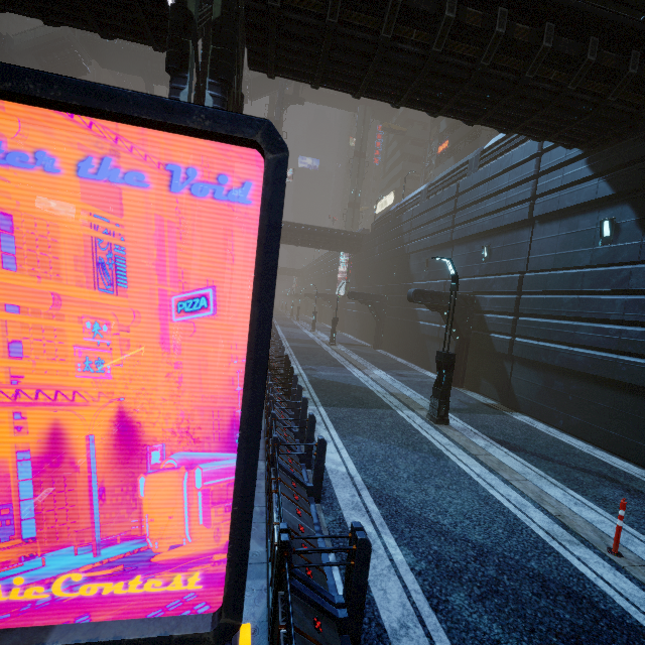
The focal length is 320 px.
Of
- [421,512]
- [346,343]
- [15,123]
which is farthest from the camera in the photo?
[15,123]

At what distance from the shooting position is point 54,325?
706cm

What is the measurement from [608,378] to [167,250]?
13392 mm

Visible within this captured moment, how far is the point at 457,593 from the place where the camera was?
443 cm

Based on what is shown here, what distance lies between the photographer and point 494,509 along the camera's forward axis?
6488 millimetres

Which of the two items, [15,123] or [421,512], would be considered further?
[15,123]

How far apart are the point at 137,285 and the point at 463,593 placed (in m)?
11.1

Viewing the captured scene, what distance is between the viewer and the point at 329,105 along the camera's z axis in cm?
6181

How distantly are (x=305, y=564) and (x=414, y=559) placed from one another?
245 cm

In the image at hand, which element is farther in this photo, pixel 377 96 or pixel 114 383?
pixel 377 96

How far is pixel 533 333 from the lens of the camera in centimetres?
1322

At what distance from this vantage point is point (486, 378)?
15969 millimetres

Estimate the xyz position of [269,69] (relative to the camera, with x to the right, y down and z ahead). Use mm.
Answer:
(-1479, -7086, 9016)

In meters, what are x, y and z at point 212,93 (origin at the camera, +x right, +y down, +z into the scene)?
(-2.44, -5.07, 7.14)

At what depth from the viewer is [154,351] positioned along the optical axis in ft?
24.2

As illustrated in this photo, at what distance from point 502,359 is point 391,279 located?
597 inches

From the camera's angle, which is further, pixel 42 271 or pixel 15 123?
pixel 15 123

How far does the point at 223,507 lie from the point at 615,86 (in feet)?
46.2

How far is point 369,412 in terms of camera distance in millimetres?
11570

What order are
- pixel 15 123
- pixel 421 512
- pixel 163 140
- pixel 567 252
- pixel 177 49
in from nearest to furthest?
pixel 163 140
pixel 421 512
pixel 177 49
pixel 567 252
pixel 15 123

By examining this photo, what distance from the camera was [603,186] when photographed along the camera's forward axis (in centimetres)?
1101

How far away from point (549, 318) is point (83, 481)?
49.9ft

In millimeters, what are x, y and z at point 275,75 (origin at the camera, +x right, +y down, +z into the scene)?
(-1404, -7414, 9664)
